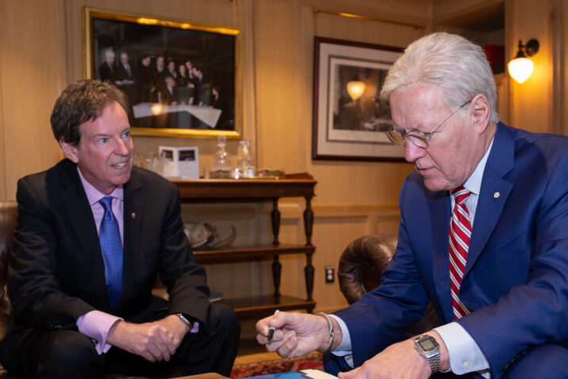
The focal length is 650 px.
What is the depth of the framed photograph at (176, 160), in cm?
435.2
